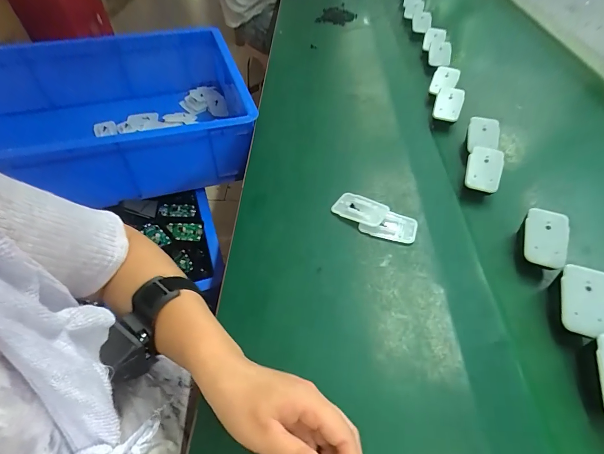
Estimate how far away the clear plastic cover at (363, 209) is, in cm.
43.5
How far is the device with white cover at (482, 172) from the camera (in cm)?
44.8
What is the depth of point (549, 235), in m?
0.365
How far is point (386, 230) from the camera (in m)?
0.413
